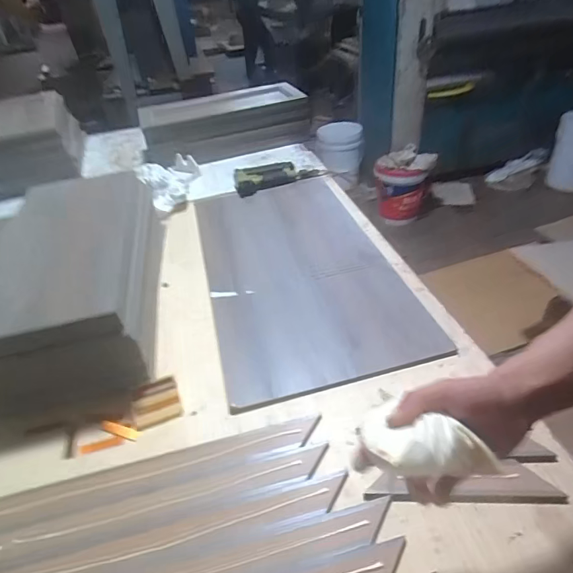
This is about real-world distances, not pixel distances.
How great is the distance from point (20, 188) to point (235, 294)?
977mm

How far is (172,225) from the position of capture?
1.084 meters

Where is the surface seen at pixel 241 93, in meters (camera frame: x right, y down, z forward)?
(-0.158, -0.682, 1.487)

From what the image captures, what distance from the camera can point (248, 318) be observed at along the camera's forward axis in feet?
2.560

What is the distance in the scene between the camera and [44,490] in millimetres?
528

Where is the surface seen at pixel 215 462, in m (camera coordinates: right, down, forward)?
(-0.092, 0.231, 0.532)

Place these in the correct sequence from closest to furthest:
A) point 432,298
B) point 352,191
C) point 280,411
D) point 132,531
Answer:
point 132,531 → point 280,411 → point 432,298 → point 352,191

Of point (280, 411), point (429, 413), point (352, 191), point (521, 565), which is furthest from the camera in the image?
point (352, 191)

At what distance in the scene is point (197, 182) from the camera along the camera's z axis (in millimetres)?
1263

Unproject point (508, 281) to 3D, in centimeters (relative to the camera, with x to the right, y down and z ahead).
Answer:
(110.9, -2.2, 204.7)

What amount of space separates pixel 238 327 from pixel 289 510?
13.94 inches

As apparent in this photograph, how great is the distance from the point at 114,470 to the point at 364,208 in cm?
257.7

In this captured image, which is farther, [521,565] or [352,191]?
[352,191]

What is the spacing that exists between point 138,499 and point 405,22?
9.003ft

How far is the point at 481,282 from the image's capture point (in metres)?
2.073

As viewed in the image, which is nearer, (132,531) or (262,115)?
(132,531)

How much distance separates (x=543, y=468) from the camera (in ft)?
1.621

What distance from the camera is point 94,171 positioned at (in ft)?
4.734

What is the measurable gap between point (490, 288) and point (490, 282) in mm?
31

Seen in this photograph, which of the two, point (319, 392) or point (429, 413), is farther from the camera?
point (319, 392)

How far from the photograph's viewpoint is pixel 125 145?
1.759 meters

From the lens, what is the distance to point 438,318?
716 mm

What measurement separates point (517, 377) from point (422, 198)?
2.399 meters
